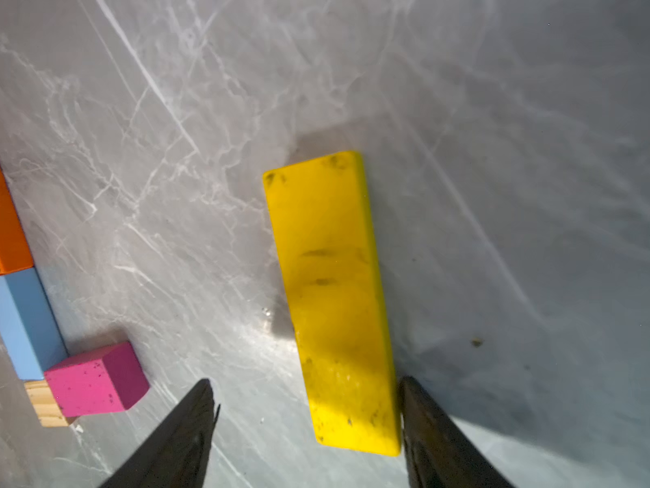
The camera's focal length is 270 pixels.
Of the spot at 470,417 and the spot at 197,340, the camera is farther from the spot at 197,340.
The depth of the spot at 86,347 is 6 in.
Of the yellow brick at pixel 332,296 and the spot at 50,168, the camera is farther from the spot at 50,168.
